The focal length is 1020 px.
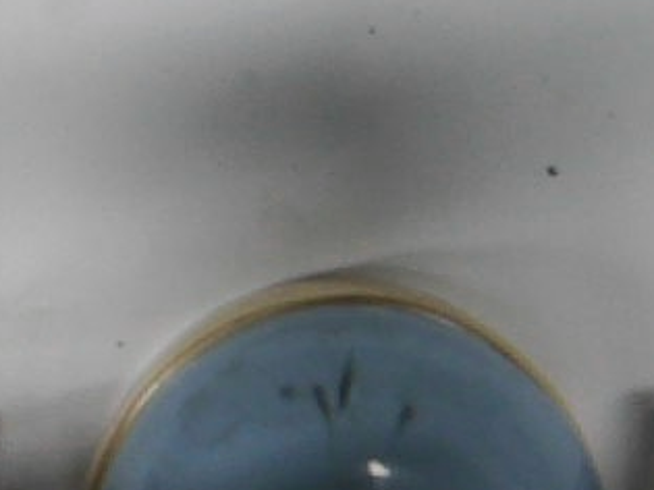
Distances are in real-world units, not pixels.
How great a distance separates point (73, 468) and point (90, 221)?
0.106 ft

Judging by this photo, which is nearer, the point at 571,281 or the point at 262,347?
the point at 262,347

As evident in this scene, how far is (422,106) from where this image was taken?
0.135 metres

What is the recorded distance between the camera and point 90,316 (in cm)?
13.2

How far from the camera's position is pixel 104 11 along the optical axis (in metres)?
0.133

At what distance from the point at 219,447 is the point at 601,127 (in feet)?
0.226

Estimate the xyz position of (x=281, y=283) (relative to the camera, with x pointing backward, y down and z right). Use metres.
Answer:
(-0.134, 0.005, -0.006)

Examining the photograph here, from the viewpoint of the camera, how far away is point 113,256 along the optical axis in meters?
0.133

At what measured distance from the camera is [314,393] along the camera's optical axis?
0.333ft

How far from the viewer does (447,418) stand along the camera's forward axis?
10.1 centimetres

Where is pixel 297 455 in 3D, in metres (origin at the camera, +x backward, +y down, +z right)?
(-0.099, 0.021, -0.003)

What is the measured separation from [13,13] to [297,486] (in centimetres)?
7.4

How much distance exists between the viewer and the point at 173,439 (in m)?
0.104

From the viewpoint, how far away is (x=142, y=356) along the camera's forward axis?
0.133m

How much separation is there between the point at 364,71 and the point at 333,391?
0.050 metres

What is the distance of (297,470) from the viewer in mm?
98

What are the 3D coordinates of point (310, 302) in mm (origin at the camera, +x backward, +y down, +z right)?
(-123, 7, -2)

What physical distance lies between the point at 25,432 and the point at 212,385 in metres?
0.039

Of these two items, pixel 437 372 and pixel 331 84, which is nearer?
pixel 437 372

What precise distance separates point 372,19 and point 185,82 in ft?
0.085

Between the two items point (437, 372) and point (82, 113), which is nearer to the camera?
point (437, 372)
